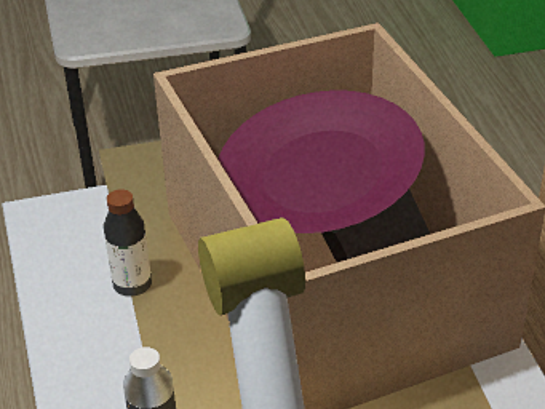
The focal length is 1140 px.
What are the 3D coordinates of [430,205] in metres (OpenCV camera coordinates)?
(0.201, 0.001, 1.445)

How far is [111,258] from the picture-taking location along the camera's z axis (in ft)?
4.55

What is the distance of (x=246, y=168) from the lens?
139.2cm

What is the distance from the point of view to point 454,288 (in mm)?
1216

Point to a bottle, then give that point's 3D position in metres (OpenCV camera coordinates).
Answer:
[151, 401], at (-0.124, 0.203, 1.183)

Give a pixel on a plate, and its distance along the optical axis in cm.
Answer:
(323, 158), 138.7 cm

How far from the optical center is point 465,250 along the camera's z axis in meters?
1.18

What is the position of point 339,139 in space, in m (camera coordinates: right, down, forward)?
(0.083, -0.079, 1.407)

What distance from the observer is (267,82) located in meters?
1.45

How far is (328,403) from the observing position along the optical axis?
49.23 inches

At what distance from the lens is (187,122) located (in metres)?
1.32

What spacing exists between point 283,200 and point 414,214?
0.15m

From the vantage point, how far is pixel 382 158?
1.37 metres
